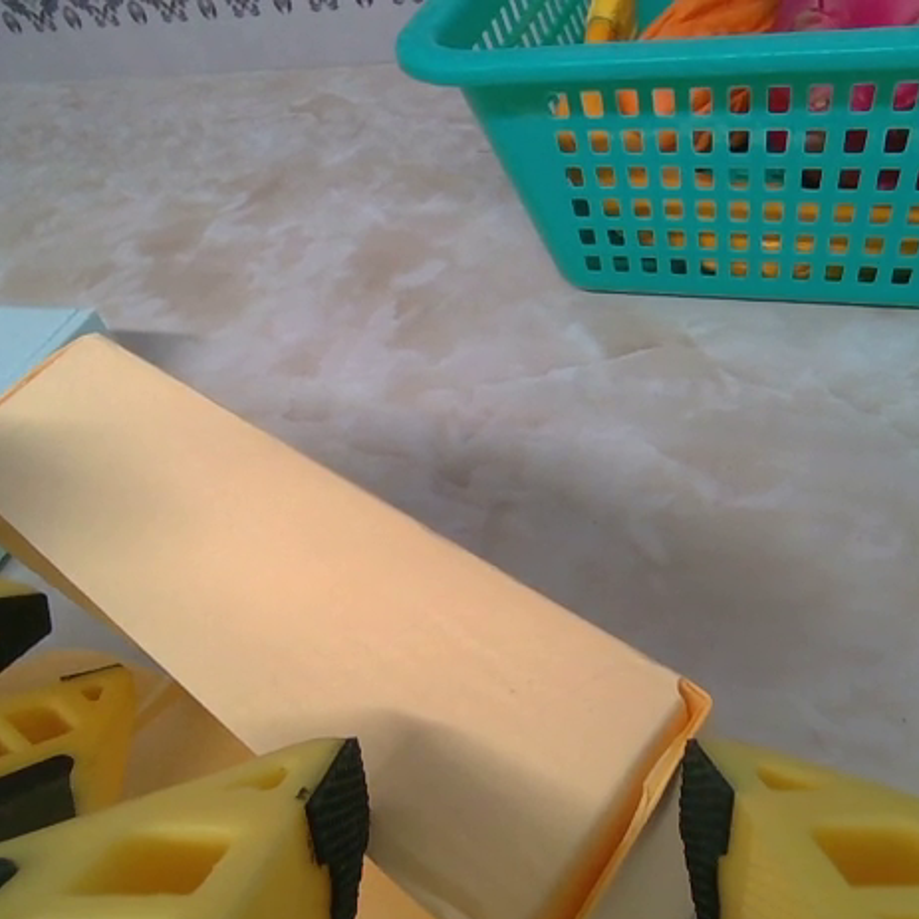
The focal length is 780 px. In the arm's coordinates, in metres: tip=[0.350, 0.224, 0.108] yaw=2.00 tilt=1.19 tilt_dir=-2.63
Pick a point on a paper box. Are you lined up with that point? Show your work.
Paper box: at (306, 610)
Going straight down, the gripper lands at: (534, 798)
Offset right in the picture ~ -0.034 m
Offset up in the picture ~ 0.029 m
Picture right, in the arm's axes = (cos(yaw), sin(yaw)) = (cos(2.00), sin(2.00)) = (-0.416, 0.909)
Picture up, in the arm's axes = (-sin(yaw), cos(yaw)) = (-0.909, -0.416)
Move = offset right * picture right + offset up * picture up = -0.034 * (-0.416, 0.909) + 0.029 * (-0.909, -0.416) = (-0.012, -0.043) m
New position = tip + move = (0.350, 0.224) + (-0.012, -0.043) = (0.338, 0.181) m
Distance to move = sqrt((-0.012)**2 + (-0.043)**2) = 0.045 m
Lined up (within 0.02 m)? 0.045 >= 0.02, so no
